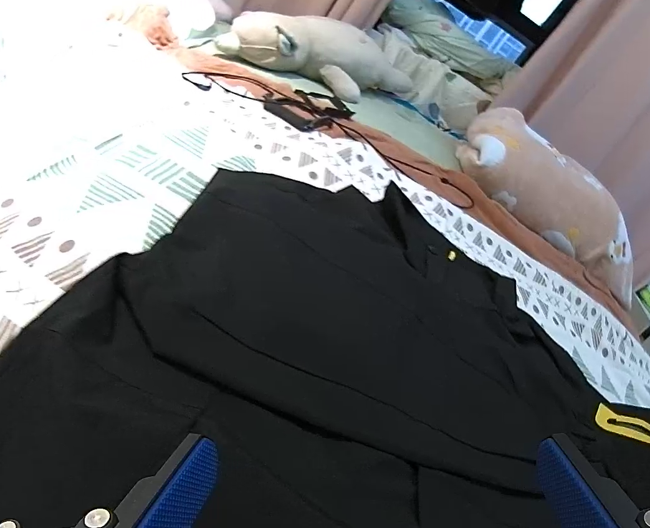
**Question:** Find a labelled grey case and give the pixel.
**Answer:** I can't find the labelled grey case in this picture.

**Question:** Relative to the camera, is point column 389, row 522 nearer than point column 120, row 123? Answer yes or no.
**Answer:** Yes

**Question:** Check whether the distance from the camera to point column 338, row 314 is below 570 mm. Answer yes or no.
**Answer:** Yes

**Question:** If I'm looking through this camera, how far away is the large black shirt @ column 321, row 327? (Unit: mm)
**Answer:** The camera is 292 mm from the large black shirt @ column 321, row 327.

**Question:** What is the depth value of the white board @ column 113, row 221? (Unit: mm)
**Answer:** I don't see the white board anywhere in the frame.

